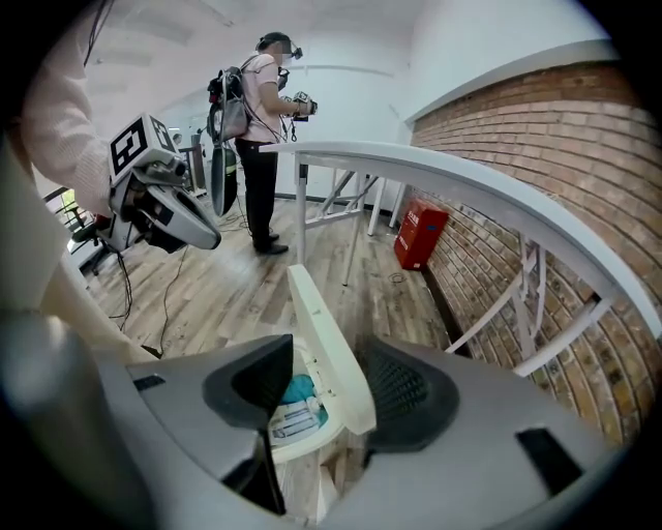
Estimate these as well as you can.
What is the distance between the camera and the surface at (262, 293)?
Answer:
35 in
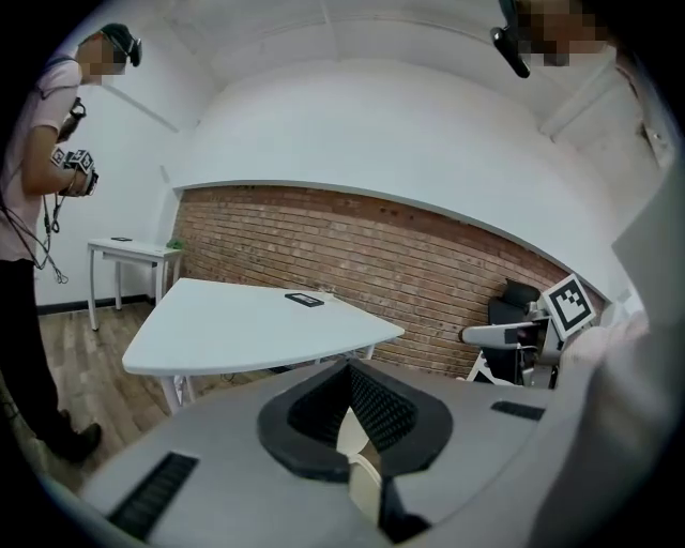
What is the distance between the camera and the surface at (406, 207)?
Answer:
38 in
